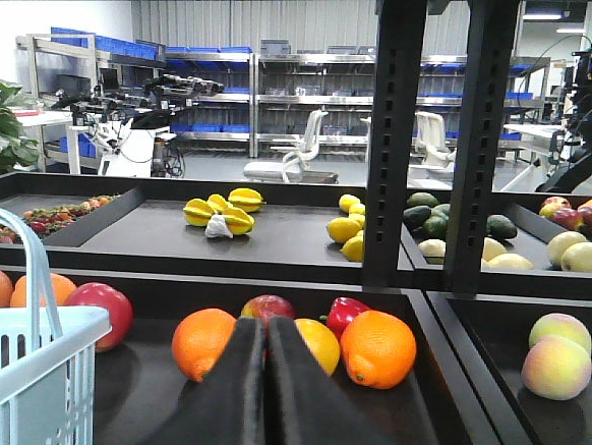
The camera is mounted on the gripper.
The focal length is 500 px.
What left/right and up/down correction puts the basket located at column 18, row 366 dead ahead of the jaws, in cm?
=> Left: 16.2 cm and down: 13.6 cm
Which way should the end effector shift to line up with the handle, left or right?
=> Left
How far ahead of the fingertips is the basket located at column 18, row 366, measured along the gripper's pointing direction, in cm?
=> 18.2 cm
